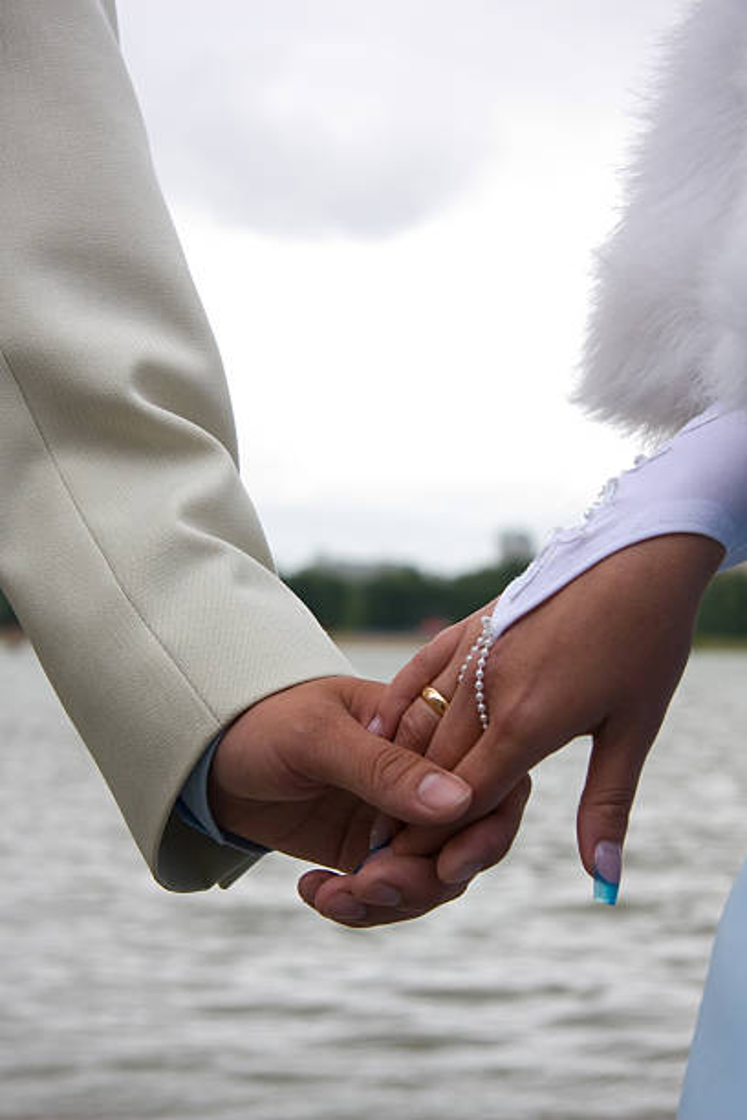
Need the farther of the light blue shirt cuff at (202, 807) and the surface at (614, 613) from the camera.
the light blue shirt cuff at (202, 807)
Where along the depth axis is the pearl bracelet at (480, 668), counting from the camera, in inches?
29.9 in
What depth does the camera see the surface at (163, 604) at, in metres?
0.864 m
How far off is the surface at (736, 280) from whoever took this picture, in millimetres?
653 mm
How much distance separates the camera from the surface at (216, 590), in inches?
34.2 in
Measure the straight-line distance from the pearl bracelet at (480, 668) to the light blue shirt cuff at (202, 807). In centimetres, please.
17.4 cm
